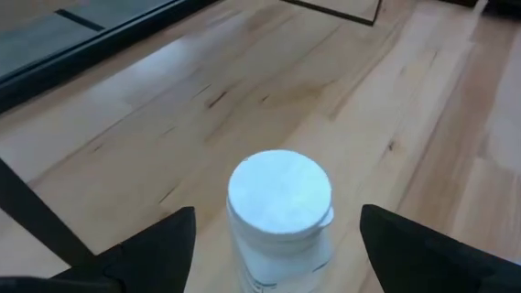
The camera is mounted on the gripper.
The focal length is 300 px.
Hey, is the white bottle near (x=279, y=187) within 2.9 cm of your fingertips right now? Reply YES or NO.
YES
